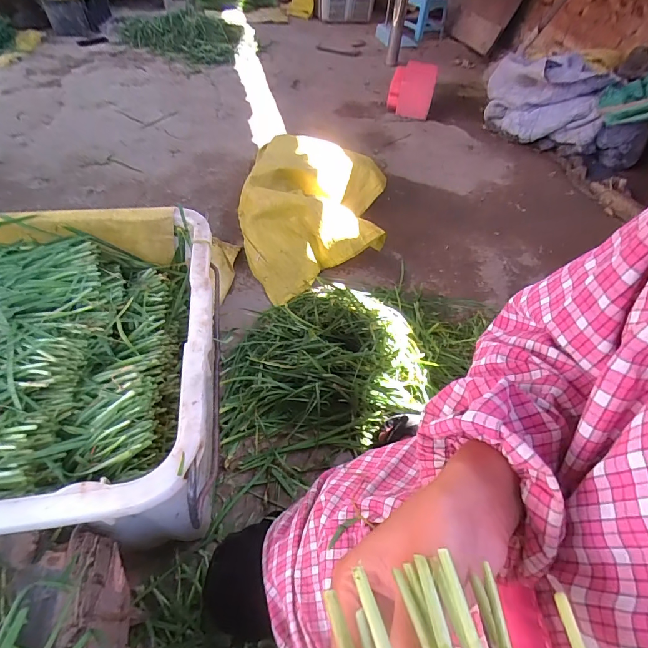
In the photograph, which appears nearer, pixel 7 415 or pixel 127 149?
pixel 7 415

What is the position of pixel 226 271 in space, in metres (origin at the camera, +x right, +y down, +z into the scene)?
(-0.264, -0.142, 1.041)

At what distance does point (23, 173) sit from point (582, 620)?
1.73 m

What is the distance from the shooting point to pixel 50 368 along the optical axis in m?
0.45

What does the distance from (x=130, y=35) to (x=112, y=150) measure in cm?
112.1

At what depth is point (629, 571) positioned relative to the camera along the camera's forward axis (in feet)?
0.56

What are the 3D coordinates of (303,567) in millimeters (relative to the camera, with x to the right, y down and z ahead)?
(-19, 219, 344)

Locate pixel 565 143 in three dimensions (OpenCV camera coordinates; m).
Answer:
(0.950, -0.710, 1.502)

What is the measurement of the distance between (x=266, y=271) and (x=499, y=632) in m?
0.95

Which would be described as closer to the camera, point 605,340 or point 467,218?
point 605,340

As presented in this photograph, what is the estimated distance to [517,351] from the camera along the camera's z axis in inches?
10.97

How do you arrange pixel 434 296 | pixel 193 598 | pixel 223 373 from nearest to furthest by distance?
pixel 193 598, pixel 223 373, pixel 434 296

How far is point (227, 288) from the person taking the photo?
1.00 metres

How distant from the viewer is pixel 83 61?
1.82 meters

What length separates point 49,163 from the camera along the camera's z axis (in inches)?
52.79

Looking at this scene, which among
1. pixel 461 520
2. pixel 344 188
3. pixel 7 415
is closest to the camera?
pixel 461 520

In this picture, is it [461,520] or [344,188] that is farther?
[344,188]

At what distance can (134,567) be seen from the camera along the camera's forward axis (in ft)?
1.98

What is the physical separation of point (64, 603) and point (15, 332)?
30.6 centimetres

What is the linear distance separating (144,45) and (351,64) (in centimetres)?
110.3

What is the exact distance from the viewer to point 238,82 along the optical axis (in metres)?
1.80

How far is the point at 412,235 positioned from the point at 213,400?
87.7cm

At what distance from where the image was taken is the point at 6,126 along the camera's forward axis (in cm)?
148.2
